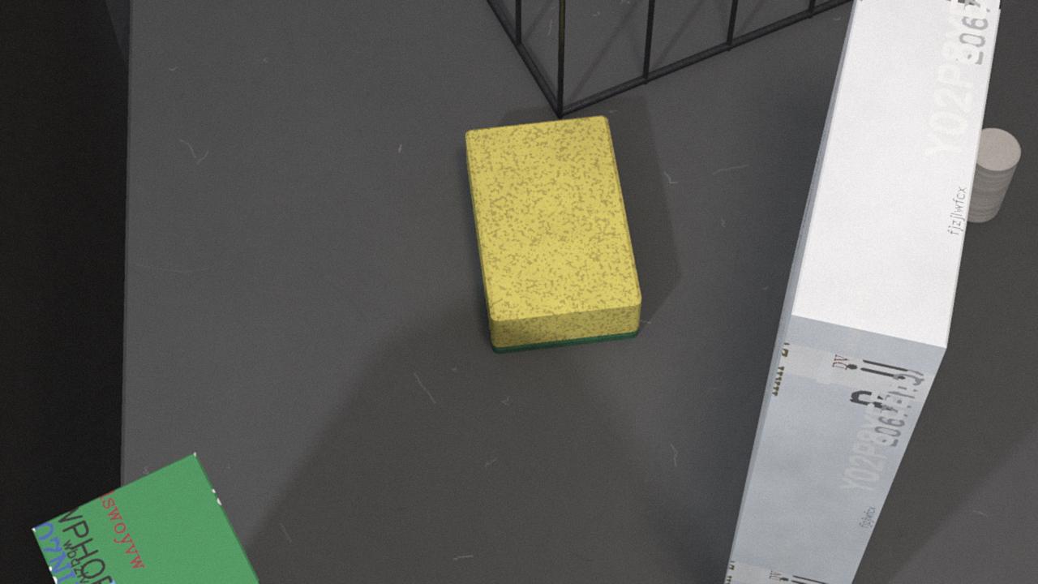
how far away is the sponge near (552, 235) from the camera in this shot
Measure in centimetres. about 92 cm
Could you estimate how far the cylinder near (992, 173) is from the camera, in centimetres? about 92 cm
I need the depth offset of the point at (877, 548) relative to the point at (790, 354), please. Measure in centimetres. about 24 cm
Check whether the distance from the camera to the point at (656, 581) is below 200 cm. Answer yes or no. yes
